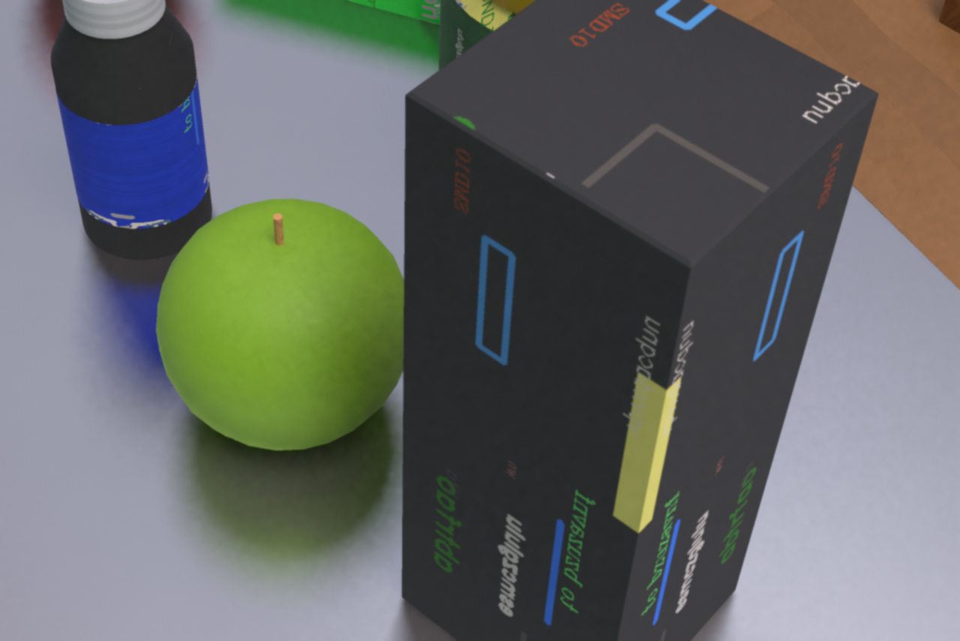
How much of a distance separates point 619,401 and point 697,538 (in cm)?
8.2

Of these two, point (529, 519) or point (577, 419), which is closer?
point (577, 419)

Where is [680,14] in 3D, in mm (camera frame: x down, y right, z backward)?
(-64, 42, -348)

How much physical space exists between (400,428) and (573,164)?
0.21 meters

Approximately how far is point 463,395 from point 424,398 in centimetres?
1.6

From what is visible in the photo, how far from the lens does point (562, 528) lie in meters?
0.39

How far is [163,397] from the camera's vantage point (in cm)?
51.5

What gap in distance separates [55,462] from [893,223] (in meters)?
0.29

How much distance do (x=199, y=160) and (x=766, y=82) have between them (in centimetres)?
25.4

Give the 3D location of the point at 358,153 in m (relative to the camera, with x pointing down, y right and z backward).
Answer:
(-0.059, -0.043, -0.591)

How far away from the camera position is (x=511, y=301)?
0.35m

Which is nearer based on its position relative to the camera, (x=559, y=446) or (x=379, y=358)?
(x=559, y=446)

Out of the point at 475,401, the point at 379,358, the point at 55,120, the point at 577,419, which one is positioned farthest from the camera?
the point at 55,120

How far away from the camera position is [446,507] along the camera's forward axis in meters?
0.42

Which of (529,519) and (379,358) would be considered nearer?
(529,519)

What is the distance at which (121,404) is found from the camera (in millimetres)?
512

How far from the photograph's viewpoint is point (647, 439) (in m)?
0.34

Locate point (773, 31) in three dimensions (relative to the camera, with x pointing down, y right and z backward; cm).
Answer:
(-11.2, 11.4, -64.5)

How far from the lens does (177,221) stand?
1.790 ft

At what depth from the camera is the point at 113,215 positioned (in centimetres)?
53.8

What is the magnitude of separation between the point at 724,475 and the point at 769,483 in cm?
10.9

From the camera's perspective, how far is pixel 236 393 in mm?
461

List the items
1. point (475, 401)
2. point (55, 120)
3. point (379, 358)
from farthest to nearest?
point (55, 120), point (379, 358), point (475, 401)
